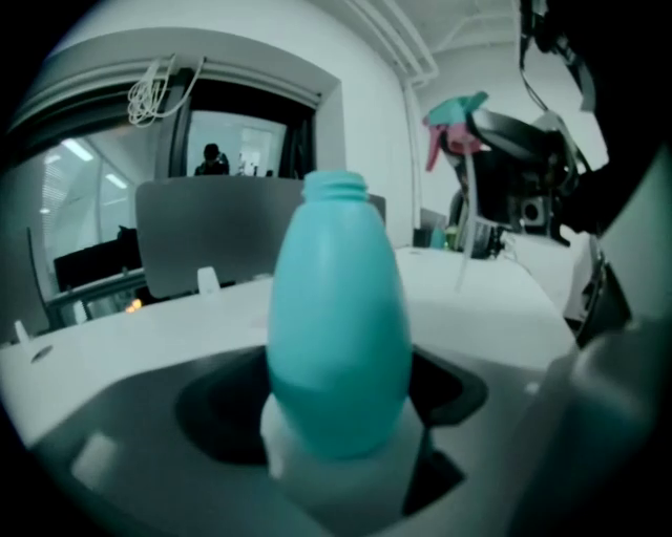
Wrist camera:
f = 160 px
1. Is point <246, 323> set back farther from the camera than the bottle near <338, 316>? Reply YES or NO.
YES
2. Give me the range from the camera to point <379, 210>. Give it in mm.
629 millimeters
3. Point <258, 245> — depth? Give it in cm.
35.0 centimeters
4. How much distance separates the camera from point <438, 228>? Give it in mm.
898 millimeters
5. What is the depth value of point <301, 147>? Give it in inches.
33.1 inches
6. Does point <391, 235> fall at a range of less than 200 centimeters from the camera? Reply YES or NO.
YES
